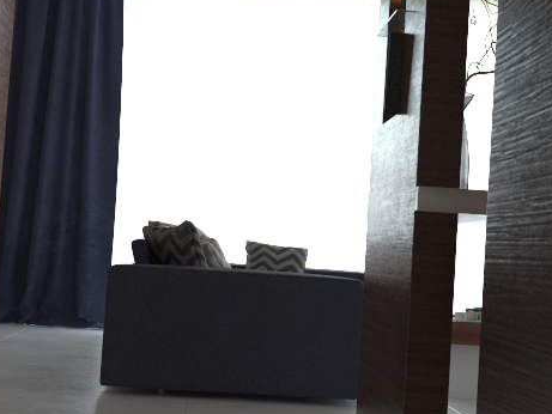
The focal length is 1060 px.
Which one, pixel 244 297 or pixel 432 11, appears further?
pixel 244 297

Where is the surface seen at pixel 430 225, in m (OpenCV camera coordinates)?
(0.38, 0.04, 2.58)

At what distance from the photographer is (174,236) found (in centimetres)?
431

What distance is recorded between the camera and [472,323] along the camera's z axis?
460 centimetres

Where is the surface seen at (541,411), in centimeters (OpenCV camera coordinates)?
(39, 30, 155)

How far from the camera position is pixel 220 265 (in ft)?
14.8

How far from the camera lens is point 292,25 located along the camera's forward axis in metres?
7.61

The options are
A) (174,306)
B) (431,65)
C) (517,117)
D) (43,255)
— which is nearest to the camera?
(517,117)

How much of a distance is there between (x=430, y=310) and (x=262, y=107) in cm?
507

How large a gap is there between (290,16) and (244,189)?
1.29 m

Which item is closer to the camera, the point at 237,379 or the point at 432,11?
the point at 432,11

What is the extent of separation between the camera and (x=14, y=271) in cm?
730

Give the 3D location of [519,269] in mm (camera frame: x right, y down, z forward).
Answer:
(391, 101, 1703)

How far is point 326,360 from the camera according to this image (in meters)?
4.14

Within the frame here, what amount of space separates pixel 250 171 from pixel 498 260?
227 inches

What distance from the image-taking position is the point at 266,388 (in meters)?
4.12

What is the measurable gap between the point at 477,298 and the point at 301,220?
1.37 metres

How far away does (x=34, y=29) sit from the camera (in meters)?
7.33

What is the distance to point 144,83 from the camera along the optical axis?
7.44 m

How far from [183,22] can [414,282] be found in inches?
206

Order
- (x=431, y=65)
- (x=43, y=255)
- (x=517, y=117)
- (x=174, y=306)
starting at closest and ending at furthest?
1. (x=517, y=117)
2. (x=431, y=65)
3. (x=174, y=306)
4. (x=43, y=255)

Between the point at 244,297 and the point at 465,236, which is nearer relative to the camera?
the point at 244,297

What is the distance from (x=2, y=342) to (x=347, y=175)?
9.25 ft
